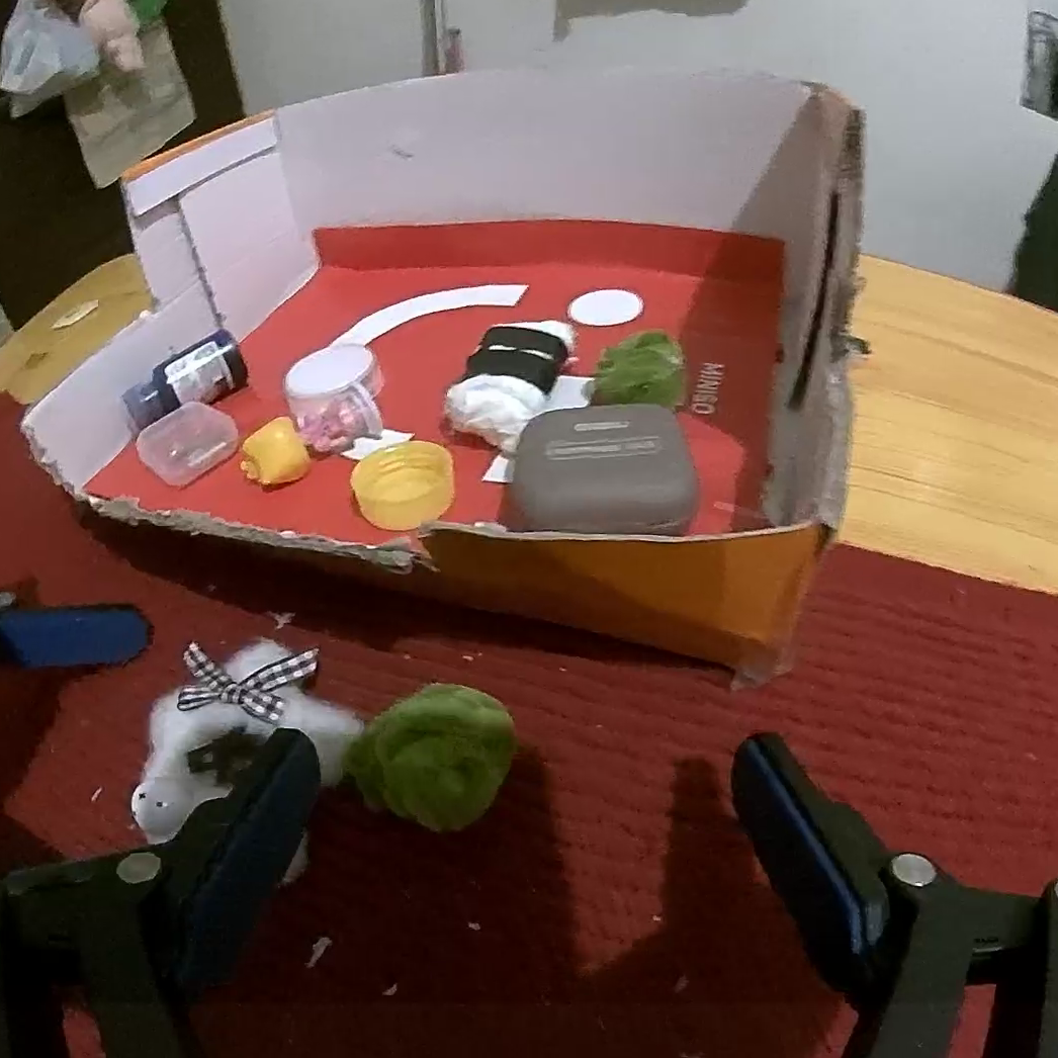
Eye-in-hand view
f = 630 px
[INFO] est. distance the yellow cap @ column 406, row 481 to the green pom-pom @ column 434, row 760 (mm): 96
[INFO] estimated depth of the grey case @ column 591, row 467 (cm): 16
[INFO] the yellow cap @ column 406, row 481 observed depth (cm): 18
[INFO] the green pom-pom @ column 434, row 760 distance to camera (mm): 112
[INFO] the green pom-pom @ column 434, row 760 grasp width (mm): 29
